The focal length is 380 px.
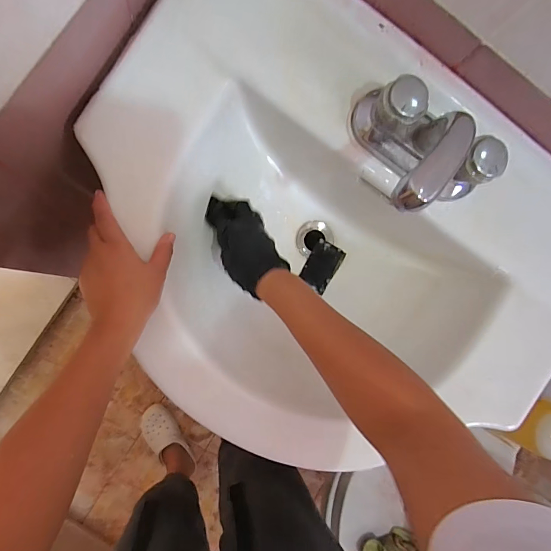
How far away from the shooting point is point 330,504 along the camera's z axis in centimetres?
81.1

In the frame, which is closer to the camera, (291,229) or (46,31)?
(46,31)

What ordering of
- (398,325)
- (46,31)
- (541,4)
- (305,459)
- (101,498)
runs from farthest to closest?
(101,498) → (398,325) → (305,459) → (541,4) → (46,31)

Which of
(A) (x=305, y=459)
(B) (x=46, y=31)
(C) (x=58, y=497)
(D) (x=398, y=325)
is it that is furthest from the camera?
(D) (x=398, y=325)

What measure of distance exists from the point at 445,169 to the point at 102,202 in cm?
32.4

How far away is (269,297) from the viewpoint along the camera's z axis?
42.3cm

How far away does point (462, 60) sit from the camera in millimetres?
435

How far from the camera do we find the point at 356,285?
23.66 inches

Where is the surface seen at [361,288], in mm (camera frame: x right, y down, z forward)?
(129, 23, 597)

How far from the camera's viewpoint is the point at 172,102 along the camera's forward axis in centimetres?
40.6

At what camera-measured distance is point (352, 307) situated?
603mm

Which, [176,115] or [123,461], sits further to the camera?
[123,461]

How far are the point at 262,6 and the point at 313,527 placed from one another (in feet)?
2.263

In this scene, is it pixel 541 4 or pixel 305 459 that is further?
pixel 305 459

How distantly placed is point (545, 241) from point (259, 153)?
0.375m

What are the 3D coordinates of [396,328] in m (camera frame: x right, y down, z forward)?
(0.173, 0.079, 0.560)

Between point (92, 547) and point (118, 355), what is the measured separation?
1.042 meters

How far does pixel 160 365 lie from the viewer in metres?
0.407

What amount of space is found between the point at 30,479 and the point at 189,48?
42.2cm

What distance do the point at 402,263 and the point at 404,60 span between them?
25.2 centimetres

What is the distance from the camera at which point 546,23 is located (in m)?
0.359

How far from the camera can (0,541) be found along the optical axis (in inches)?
9.04

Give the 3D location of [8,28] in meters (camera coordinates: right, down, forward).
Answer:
(-0.187, -0.170, 0.261)
